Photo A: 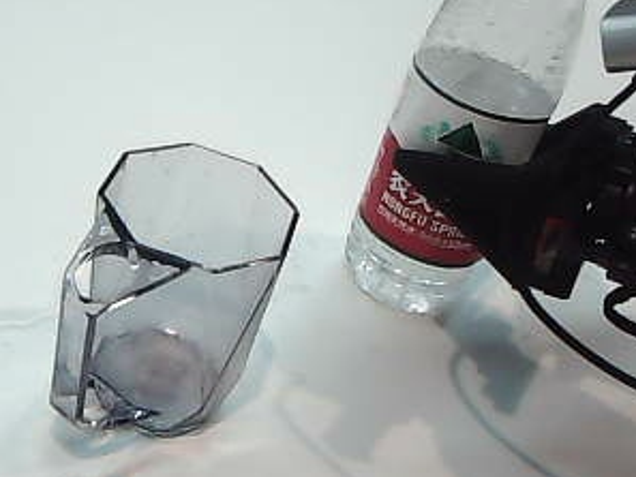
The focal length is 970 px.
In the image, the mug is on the left.
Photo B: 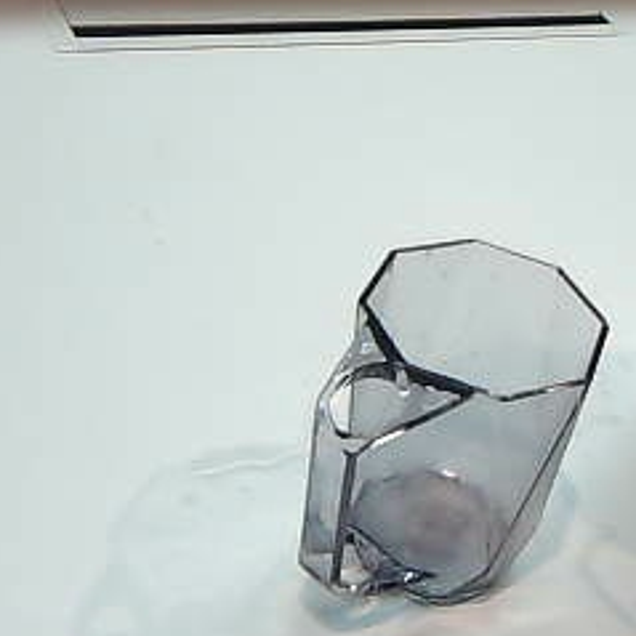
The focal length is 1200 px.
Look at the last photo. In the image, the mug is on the right.
